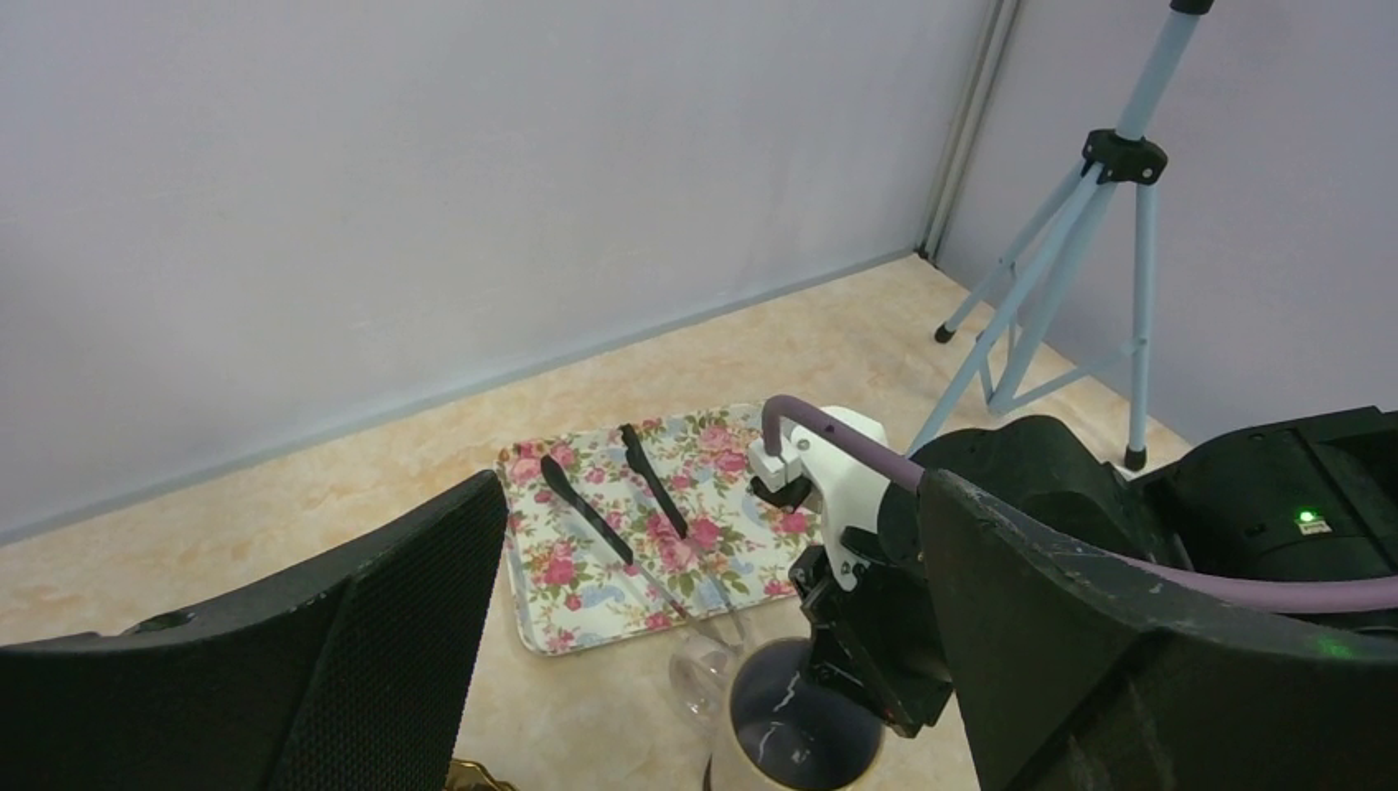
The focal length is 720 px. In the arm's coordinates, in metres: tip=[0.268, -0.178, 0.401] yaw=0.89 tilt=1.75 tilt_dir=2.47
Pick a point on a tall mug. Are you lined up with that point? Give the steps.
Tall mug: pixel (798, 740)
Going straight down, the gripper lands: below the picture
Offset right in the picture ≈ 0.067 m
Offset up in the picture ≈ 0.079 m
Picture right, in the arm's axes = (cos(yaw), sin(yaw)) = (cos(0.89), sin(0.89)) = (0.629, 0.777)
Picture up, in the arm's axes = (-sin(yaw), cos(yaw)) = (-0.777, 0.629)
Move = offset right * picture right + offset up * picture up = 0.067 * (0.629, 0.777) + 0.079 * (-0.777, 0.629) = (-0.019, 0.102) m
New position = tip + move = (0.268, -0.178) + (-0.019, 0.102) = (0.249, -0.076) m
Length of the move = sqrt((-0.019)^2 + 0.102^2) = 0.104 m
Lined up (within 0.02 m)? 0.104 >= 0.02, so no
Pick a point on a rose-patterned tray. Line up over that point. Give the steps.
Rose-patterned tray: pixel (584, 605)
Going straight down, the gripper lands: below the picture
Offset right in the picture ≈ -0.074 m
Offset up in the picture ≈ 0.215 m
Picture right, in the arm's axes = (cos(yaw), sin(yaw)) = (cos(0.89), sin(0.89)) = (0.629, 0.777)
Picture up, in the arm's axes = (-sin(yaw), cos(yaw)) = (-0.777, 0.629)
Move = offset right * picture right + offset up * picture up = -0.074 * (0.629, 0.777) + 0.215 * (-0.777, 0.629) = (-0.214, 0.078) m
New position = tip + move = (0.268, -0.178) + (-0.214, 0.078) = (0.054, -0.100) m
Length of the move = sqrt((-0.214)^2 + 0.078^2) = 0.228 m
Lined up to begin with (within 0.02 m)? 0.228 >= 0.02, so no
